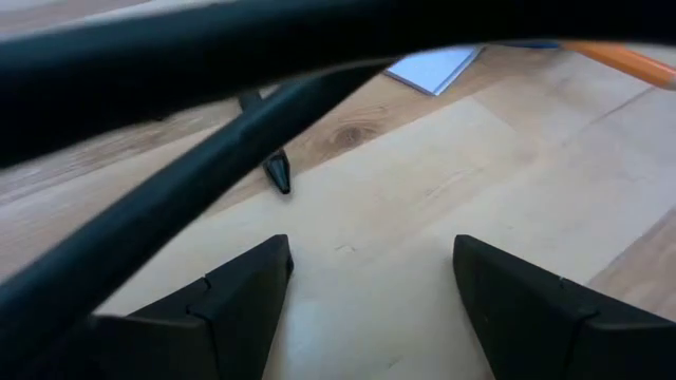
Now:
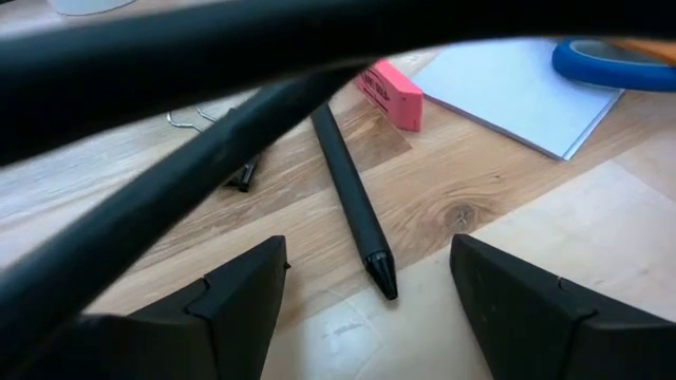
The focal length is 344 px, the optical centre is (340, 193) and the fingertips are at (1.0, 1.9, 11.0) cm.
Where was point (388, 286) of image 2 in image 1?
[283, 183]
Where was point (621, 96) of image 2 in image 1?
[481, 51]
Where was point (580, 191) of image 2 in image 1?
[445, 117]
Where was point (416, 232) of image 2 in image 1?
[312, 149]
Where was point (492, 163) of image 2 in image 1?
[378, 97]
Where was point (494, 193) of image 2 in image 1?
[378, 119]
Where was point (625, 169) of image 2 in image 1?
[480, 102]
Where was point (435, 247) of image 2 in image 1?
[326, 158]
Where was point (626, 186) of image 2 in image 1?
[479, 115]
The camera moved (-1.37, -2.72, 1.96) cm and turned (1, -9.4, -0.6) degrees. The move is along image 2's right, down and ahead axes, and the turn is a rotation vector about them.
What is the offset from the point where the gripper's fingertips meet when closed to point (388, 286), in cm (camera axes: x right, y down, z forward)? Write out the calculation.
Match in image 1: (283, 183)
Lens distortion: small
Without the rotation = (283, 183) rotated by (-1, 9.4, 0.6) degrees = (340, 189)
Shift in y = 189 - 286 = -97 px
Pixels from centre = 189 - 193 = -4 px
Depth = (focal length × move down - pixels from centre × move ahead) / shift = (344 × (-2.72) - (-4) × 1.96) / (-97) = (-935.68 - (-7.84)) / (-97) = -927.84 / (-97) = 9.6 cm
Right of the camera = (x - centre x) × depth / focal length = (388 - 340) × 9.6 / 344 = 1.3 cm
Down from the camera = (y - centre y) × depth / focal length = (286 - 193) × 9.6 / 344 = 2.6 cm
From the fingertips = (right, down, depth) - fingertips = (1.3, 2.6, 9.6) - (1.0, 1.9, 11.0) = (0.3, 0.7, -1.4) cm
Between the fingers? yes
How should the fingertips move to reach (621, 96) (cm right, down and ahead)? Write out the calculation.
Match in image 1: (481, 51)
Lens distortion: small
Without the rotation = (481, 51) rotated by (-1, 9.4, 0.6) degrees = (553, 48)
Shift in x = 553 - 621 = -68 px
Pixels from centre = 553 - 340 = 213 px
Depth = (focal length × move right - pixels from centre × move ahead) / shift = (344 × (-1.37) - 213 × 1.96) / (-68) = (-471.28 - 417.48) / (-68) = -888.76 / (-68) = 13.1 cm
Right of the camera ≈ 10.9 cm
Down from the camera ≈ -3.8 cm
From the fingertips = (right, down, depth) - fingertips = (10.9, -3.8, 13.1) - (1.0, 1.9, 11.0) = (9.9, -5.7, 2.1) cm
Between the fingers? no
